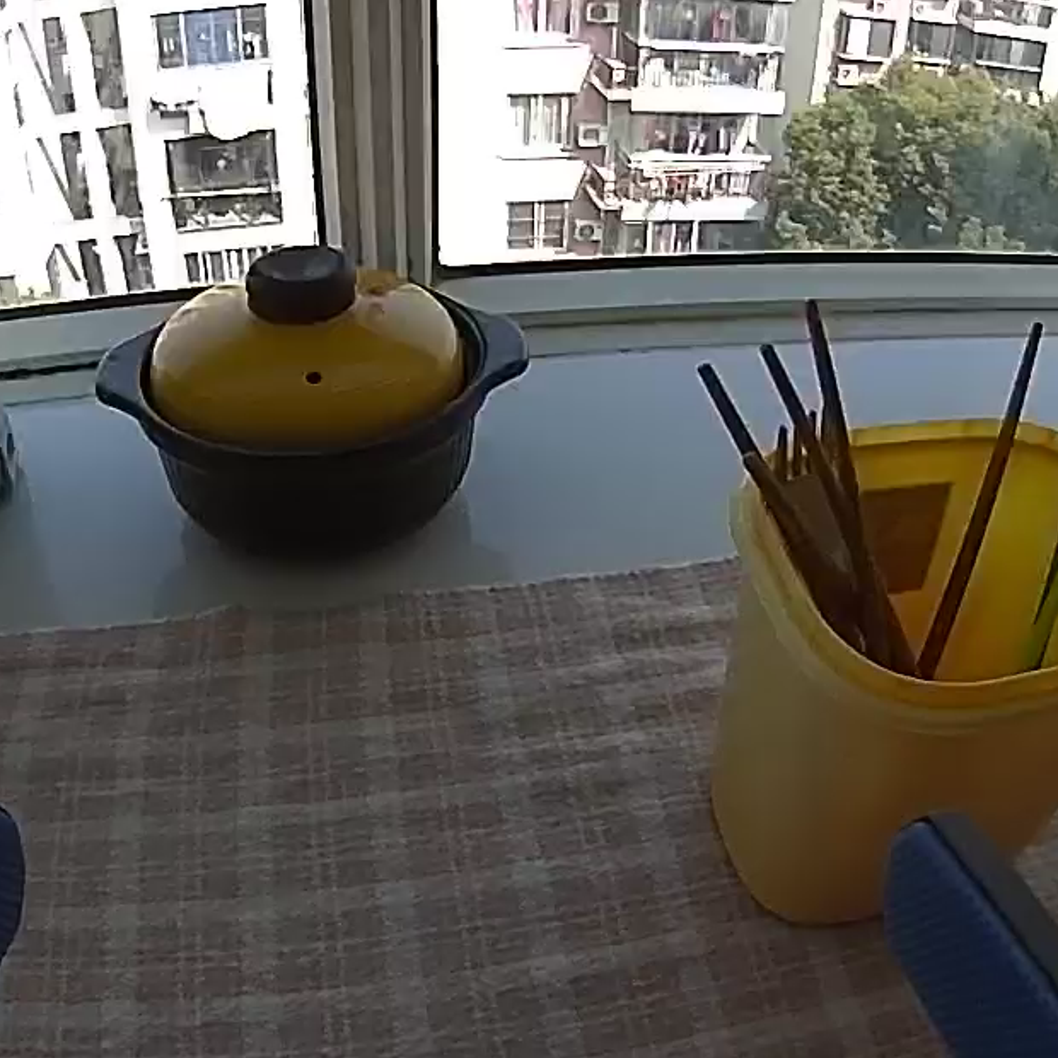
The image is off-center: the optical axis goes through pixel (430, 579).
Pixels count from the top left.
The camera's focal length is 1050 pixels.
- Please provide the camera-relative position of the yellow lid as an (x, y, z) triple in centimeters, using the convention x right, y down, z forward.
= (-5.6, -7.0, 44.4)
